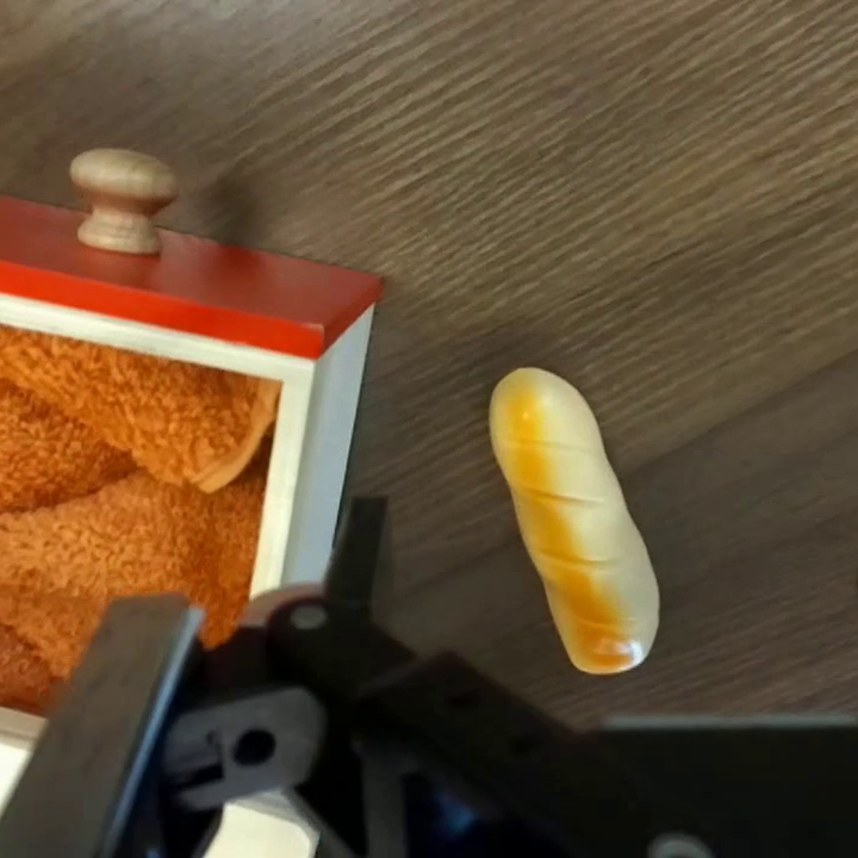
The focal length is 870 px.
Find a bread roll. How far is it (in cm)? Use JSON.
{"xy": [582, 538], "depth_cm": 24.6}
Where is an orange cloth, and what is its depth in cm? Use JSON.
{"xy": [84, 478], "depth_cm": 20.5}
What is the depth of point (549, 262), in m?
0.246
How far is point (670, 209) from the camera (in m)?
0.238
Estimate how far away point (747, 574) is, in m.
0.277
